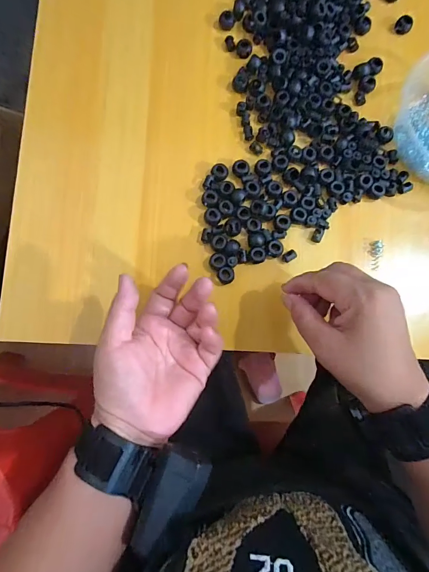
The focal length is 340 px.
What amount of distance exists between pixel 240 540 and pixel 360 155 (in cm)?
35.7

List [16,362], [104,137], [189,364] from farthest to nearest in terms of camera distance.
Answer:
[16,362]
[104,137]
[189,364]

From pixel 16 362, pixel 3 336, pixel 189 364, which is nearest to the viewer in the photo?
pixel 189 364

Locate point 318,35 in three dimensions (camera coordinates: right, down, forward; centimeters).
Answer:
(11.2, -27.0, 37.0)

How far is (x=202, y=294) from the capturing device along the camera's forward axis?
27.5cm

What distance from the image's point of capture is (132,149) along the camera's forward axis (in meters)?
0.36

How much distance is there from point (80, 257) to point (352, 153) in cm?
29.9

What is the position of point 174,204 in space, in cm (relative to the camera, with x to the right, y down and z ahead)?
(-4.1, -8.5, 35.7)

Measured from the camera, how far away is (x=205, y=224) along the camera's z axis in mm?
349

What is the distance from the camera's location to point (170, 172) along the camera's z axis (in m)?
0.36

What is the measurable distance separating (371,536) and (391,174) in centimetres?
32.7

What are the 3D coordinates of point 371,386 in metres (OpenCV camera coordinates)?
(0.108, 0.069, 0.236)

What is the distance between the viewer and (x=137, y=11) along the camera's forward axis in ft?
1.28

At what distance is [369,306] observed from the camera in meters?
0.24

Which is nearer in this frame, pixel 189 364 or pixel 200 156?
pixel 189 364

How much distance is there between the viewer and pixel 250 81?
1.207ft

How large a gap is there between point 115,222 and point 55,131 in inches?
4.62

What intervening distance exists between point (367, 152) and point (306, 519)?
1.120 ft

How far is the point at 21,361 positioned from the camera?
82.1 centimetres

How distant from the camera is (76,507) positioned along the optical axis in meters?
0.25

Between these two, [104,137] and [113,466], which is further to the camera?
[104,137]

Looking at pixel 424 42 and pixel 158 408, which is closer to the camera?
pixel 158 408

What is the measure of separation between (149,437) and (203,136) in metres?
0.30
